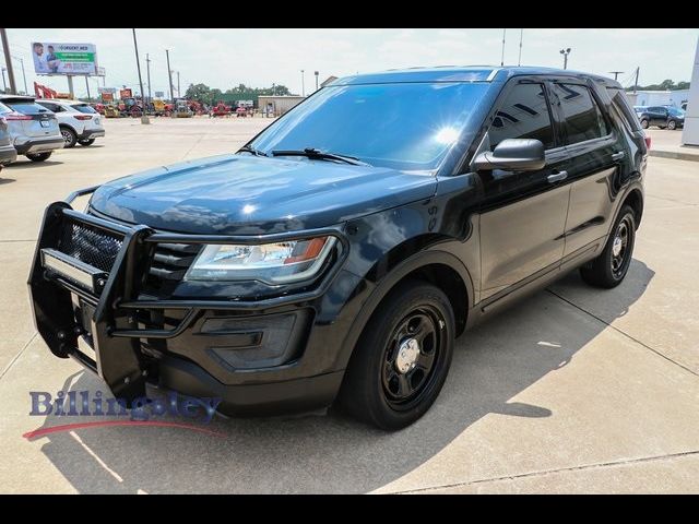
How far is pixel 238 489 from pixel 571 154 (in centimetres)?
304

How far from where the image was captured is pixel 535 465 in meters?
2.59

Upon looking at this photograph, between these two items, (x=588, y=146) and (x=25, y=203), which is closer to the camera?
(x=588, y=146)

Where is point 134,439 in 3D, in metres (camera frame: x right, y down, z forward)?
(-1.05, 0.87, 2.75)

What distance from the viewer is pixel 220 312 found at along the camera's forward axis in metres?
2.20

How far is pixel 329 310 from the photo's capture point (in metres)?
2.28

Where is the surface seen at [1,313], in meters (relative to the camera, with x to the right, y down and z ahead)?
(-2.65, 0.40, 4.29)

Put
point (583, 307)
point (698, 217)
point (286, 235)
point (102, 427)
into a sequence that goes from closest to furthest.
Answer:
point (286, 235)
point (102, 427)
point (583, 307)
point (698, 217)

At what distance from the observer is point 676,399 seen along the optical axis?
319cm

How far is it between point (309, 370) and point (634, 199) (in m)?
4.00

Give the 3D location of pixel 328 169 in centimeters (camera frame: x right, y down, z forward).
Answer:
(-11, -49, 296)

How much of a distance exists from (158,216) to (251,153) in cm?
140

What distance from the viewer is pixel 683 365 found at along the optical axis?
11.8 ft

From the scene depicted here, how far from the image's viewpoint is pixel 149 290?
90.8 inches

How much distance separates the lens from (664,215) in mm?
8266

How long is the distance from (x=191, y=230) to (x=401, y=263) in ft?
3.02

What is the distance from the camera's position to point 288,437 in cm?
277

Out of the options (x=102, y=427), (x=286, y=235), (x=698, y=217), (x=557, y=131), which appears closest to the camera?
(x=286, y=235)

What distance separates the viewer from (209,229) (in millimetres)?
2281

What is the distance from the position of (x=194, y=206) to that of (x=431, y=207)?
44.0 inches

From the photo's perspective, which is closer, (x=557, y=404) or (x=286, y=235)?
(x=286, y=235)

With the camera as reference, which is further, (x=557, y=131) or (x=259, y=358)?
(x=557, y=131)

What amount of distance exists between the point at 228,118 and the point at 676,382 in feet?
215
